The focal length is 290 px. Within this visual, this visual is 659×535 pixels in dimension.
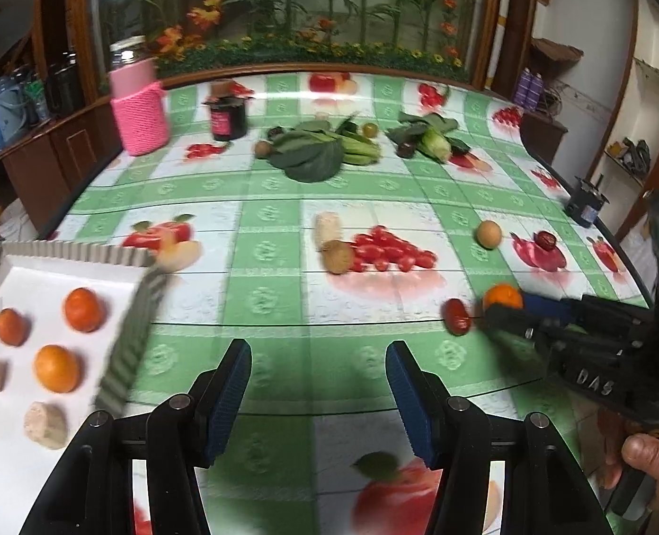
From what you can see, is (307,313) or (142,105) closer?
(307,313)

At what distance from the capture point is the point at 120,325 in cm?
13.2

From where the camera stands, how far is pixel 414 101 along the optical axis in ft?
1.584

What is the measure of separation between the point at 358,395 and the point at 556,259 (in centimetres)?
28.1

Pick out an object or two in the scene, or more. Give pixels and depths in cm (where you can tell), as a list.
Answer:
- egg-like fruit (489,234): 24.4 cm
- kiwi (339,256): 20.7 cm
- pink knitted jar (139,106): 29.5 cm
- dark jar (227,116): 35.0 cm
- dark box (585,203)
- white tray (42,281)

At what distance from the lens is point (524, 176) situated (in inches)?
15.92

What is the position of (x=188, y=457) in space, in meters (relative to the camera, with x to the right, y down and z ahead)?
(-0.035, 0.048, 0.056)

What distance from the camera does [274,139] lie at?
0.325 meters

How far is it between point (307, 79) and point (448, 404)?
54.3 centimetres

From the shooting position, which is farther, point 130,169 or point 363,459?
point 130,169

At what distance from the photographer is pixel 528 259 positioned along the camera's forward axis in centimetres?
25.7

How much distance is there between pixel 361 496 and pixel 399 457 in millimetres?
30

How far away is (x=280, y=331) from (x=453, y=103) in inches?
21.82

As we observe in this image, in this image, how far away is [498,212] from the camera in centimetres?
30.8

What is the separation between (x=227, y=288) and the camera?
20.4cm

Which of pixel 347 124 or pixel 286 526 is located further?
pixel 347 124

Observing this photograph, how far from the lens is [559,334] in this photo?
0.118m

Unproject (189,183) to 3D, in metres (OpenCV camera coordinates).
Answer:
(-0.158, -0.097, 0.296)
